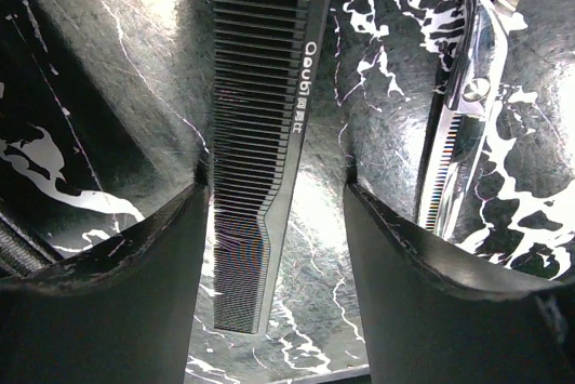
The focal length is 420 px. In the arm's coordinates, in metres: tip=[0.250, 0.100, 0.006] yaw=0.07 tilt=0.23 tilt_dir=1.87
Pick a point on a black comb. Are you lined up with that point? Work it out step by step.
Black comb: pixel (270, 2)
Going straight down, the gripper lands at: (273, 192)
Offset right in the picture: about 0.001 m
Offset up in the picture: about 0.069 m
Picture right, in the arm's axes = (cos(yaw), sin(yaw)) = (cos(0.07), sin(0.07)) = (0.998, 0.070)
Picture up, in the arm's axes = (-sin(yaw), cos(yaw)) = (-0.070, 0.998)
Move = offset right * picture right + offset up * picture up = 0.001 * (0.998, 0.070) + 0.069 * (-0.070, 0.998) = (-0.004, 0.069) m
Goal = tip + move = (0.250, 0.100) + (-0.004, 0.069) = (0.246, 0.169) m
Distance to move = sqrt((-0.004)^2 + 0.069^2) = 0.069 m
Lined up (within 0.02 m)? 0.069 >= 0.02, so no
